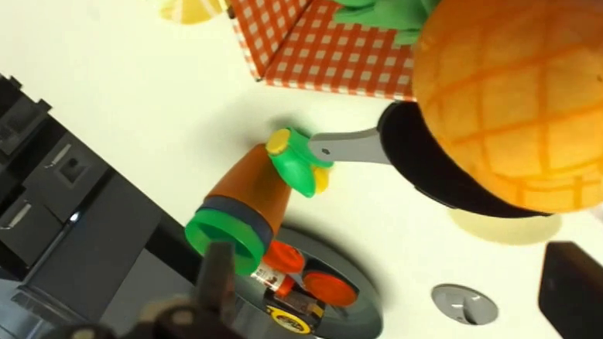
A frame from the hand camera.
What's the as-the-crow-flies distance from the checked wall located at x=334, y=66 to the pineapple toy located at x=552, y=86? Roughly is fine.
Roughly 15 cm
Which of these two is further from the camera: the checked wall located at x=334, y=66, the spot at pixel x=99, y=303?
The spot at pixel x=99, y=303
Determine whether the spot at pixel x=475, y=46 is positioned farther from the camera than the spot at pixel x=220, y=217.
No
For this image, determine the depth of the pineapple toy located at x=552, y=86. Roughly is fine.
Roughly 18 cm
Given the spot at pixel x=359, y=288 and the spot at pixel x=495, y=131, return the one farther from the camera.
The spot at pixel x=359, y=288
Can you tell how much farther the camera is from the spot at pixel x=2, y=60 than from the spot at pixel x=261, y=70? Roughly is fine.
Roughly 33 cm
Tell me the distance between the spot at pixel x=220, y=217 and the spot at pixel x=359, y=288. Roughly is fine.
Roughly 22 cm
